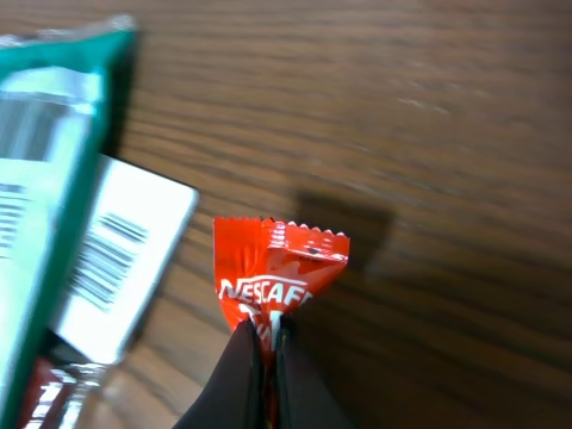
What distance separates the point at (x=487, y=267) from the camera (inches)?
3.8 inches
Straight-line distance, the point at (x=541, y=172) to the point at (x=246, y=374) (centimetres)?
8.4 centimetres
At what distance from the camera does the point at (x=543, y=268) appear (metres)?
0.092 metres
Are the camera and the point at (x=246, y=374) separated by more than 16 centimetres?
no
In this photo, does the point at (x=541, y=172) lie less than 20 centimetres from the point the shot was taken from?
yes
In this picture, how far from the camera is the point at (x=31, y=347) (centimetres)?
12.1 centimetres
